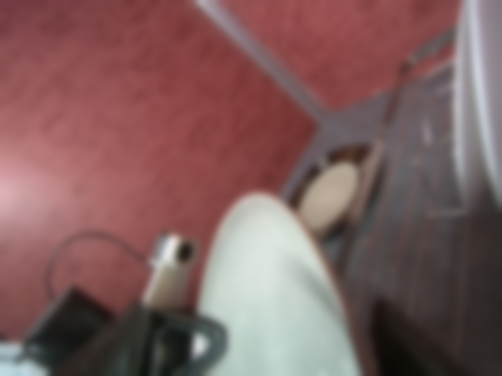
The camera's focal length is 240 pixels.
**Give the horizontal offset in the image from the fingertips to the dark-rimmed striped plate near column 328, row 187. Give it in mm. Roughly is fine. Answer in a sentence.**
To be in line with the dark-rimmed striped plate near column 328, row 187, the fingertips should slide 154 mm to the right.

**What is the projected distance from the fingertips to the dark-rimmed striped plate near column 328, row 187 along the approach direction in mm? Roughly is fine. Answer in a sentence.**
The remaining forward travel before the fingers are even with the dark-rimmed striped plate near column 328, row 187 is 368 mm.

